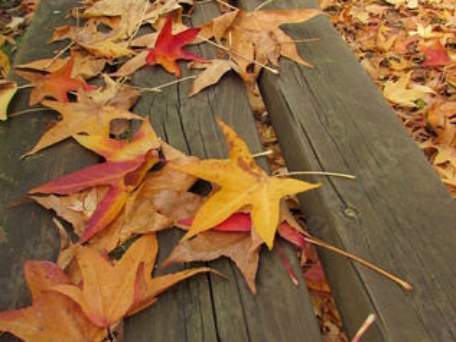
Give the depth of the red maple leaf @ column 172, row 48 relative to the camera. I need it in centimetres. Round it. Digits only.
63
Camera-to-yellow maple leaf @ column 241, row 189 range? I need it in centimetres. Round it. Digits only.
44
